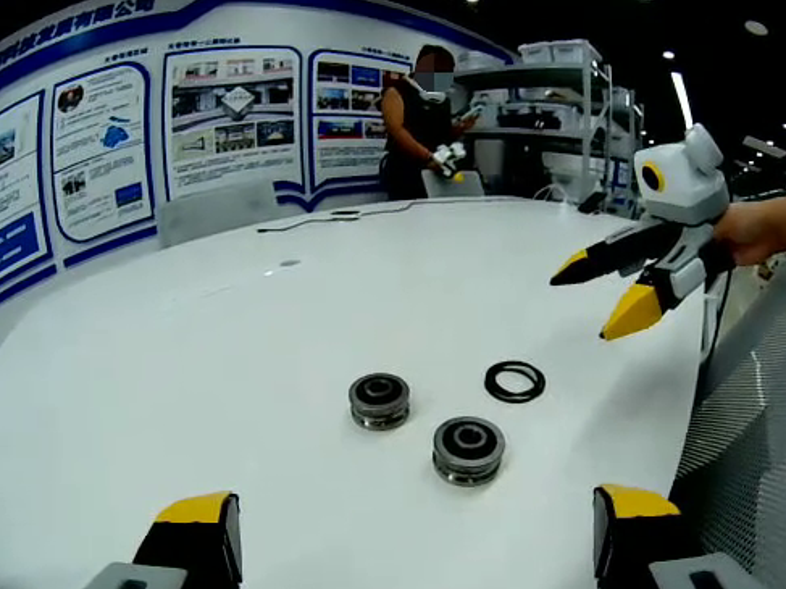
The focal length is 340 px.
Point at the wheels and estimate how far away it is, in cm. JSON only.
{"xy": [380, 401], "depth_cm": 22.0}
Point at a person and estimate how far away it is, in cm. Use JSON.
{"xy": [425, 112], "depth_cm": 139.6}
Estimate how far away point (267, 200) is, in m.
1.05
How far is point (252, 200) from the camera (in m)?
1.01
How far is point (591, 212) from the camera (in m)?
1.34
